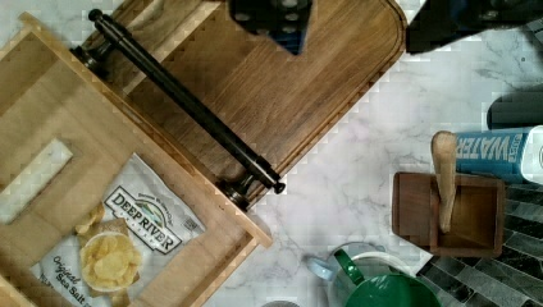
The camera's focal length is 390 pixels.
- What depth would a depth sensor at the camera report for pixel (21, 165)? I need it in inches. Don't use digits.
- Nineteen inches.
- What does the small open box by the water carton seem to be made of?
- Brown wood
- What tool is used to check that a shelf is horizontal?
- A spirit level
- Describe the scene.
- An open wooden drawer with a long black bar handle holds a Deep River chip bag and a small pale block. Next to it is a marble-look counter with a wooden tray, a small open box, a blue and white water carton and a green cup or mug. Dark gripper parts show at the top edge.
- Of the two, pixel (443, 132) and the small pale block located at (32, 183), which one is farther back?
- The small pale block located at (32, 183).
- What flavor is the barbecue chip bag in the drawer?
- The chip bag isn't barbecue; it is labeled Original Sea Salt.
